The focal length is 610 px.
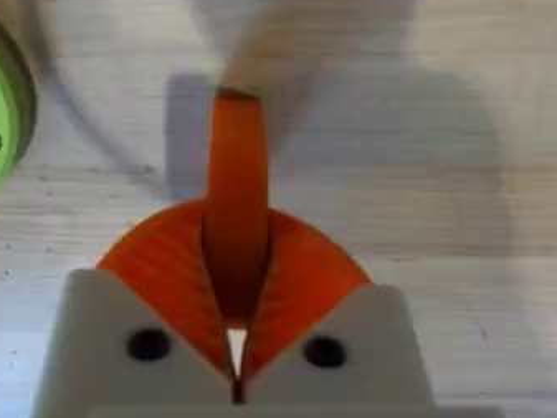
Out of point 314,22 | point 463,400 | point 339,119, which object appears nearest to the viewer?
point 314,22

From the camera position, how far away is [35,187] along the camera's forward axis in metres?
0.250

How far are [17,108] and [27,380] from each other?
161 mm

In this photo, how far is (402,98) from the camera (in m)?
0.239

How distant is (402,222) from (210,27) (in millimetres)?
117

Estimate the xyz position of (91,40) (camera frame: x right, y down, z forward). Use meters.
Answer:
(-0.070, -0.064, 0.220)

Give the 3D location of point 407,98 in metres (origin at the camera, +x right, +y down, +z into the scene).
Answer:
(0.050, -0.043, 0.239)

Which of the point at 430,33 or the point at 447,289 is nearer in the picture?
the point at 430,33

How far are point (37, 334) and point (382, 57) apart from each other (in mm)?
207

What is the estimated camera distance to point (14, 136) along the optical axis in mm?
219

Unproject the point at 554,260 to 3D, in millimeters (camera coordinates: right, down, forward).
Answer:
(122, 22, 282)

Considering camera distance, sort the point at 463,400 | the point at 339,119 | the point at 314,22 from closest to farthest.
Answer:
the point at 314,22, the point at 339,119, the point at 463,400

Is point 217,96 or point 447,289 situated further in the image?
point 447,289

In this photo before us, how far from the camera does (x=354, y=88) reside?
0.236m

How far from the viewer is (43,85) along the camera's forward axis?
22.8 cm

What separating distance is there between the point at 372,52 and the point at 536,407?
21.2cm

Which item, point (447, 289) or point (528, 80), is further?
point (447, 289)

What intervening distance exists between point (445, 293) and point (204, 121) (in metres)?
0.138

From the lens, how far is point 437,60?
9.13 inches

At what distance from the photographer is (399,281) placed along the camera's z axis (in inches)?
11.17

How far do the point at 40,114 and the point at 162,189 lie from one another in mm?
58

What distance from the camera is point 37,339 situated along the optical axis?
0.292 metres

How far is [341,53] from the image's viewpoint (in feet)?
0.750
